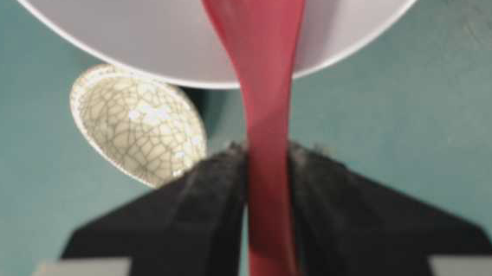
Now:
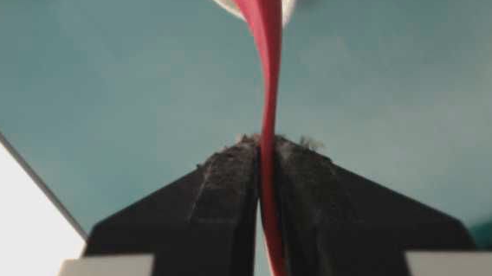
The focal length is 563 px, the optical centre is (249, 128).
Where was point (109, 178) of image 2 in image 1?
[19, 233]
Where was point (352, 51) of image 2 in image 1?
hidden
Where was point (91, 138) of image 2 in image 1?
out of view
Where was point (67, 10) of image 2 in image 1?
out of view
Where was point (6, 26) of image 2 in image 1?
out of view
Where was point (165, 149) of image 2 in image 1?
[74, 219]
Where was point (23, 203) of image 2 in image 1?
out of view
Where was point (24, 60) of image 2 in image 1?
out of view
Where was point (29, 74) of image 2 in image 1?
out of view
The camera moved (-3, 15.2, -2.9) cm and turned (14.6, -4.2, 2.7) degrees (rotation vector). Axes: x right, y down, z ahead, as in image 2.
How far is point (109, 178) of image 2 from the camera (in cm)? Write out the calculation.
Same point in image 1: (19, 233)
Lens distortion: small
Without the rotation = (19, 233) rotated by (-14.6, 4.2, -2.7) degrees = (57, 398)
Disparity in y = 398 - 178 = 220 px
Pixels from centre = 398 - 128 = 270 px
Depth = (focal length * move down - pixels from centre * move ahead) / disparity = (563 * 15.2 - 270 * (-2.9)) / 220 = (8557.6 - (-783)) / 220 = 9340.6 / 220 = 42.5 cm
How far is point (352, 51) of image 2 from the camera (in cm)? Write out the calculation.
Same point in image 1: hidden, so can't triangulate
Depth by eye ≈ 34.2 cm
